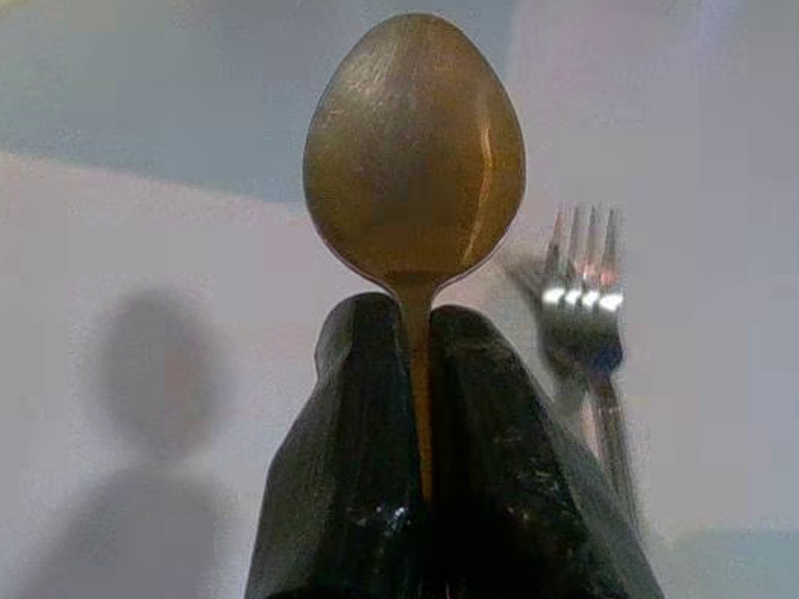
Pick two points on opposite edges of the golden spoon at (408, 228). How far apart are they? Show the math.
Actual size ~ 3.9 cm
Opposite edges: (303, 189), (485, 257)
Apparent size = sqrt((485 - 303)**2 + (257 - 189)**2) = 194 px
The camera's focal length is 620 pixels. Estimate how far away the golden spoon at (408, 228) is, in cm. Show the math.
Distance from the camera = focal length * actual size / apparent size = 620 * 3.9 / 194 = 12.5 cm
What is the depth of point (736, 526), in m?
0.145
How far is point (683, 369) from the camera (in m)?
0.179
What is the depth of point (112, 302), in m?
0.204
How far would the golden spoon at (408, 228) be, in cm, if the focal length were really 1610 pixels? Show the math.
Distance from the camera = focal length * actual size / apparent size = 1610 * 3.9 / 194 = 32.4 cm
